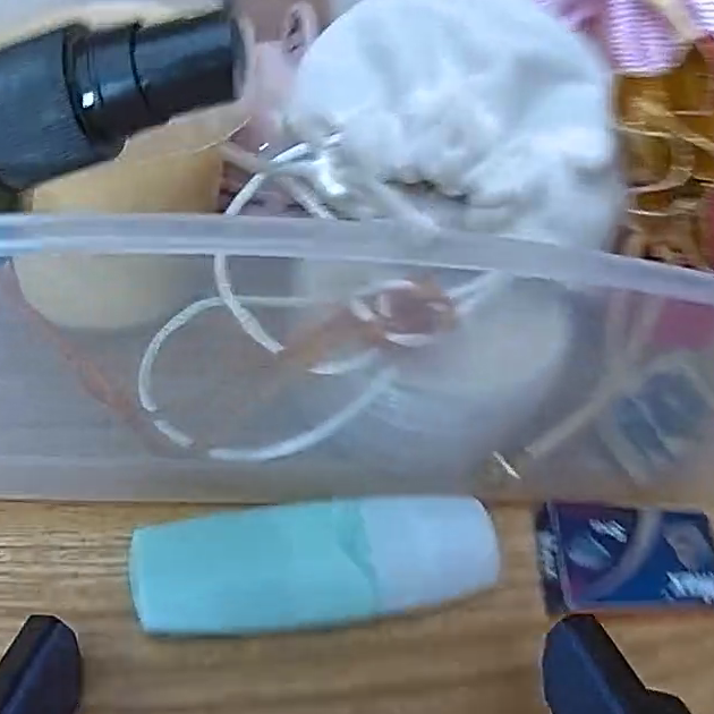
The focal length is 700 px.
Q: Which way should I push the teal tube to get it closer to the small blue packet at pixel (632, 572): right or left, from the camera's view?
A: Right
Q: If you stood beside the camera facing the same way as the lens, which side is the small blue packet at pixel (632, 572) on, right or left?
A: Right
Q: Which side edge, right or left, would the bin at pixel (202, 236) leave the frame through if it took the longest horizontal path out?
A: Right
